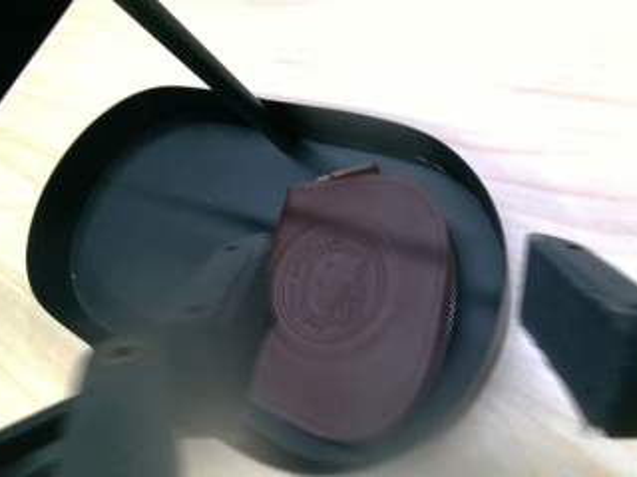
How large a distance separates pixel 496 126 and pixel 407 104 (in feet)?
0.169

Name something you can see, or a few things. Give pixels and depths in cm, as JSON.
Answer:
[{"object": "brown zipped leather pouch", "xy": [359, 299], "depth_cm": 17.2}]

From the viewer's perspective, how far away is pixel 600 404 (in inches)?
2.76

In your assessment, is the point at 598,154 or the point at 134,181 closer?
the point at 598,154

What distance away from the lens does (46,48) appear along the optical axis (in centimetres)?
46.0

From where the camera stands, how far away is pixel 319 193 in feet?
0.647

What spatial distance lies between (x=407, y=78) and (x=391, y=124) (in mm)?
61

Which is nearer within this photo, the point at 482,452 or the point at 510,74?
the point at 482,452

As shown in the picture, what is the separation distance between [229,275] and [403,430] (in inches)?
4.59

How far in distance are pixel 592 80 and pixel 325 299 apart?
0.160 meters

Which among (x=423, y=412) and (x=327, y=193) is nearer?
(x=423, y=412)

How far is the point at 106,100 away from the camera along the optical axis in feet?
1.212

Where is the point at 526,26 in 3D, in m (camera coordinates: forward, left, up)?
(0.217, -0.109, 0.111)

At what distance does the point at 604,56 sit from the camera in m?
0.192

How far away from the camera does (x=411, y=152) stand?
0.686 ft

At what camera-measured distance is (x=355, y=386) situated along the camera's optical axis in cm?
16.2

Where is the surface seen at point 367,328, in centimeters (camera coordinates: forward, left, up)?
(16.7, -1.9, -3.5)

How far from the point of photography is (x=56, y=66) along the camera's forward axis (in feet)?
1.427
